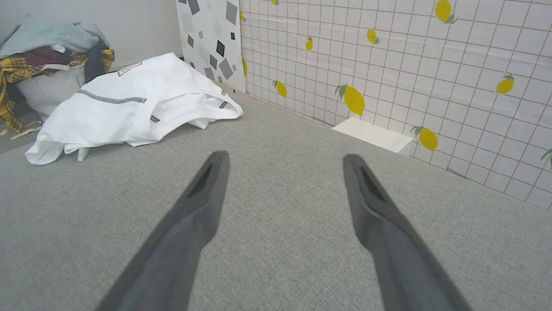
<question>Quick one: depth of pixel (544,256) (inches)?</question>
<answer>It's 9.9 inches away.</answer>
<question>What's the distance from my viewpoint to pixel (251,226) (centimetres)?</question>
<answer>It's about 28.0 centimetres away.</answer>
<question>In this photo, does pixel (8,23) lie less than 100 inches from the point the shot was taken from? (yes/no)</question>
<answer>Yes.</answer>
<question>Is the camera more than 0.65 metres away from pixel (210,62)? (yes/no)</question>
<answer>Yes.</answer>
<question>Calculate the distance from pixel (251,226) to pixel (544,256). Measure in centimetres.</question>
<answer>Around 26.3 centimetres.</answer>
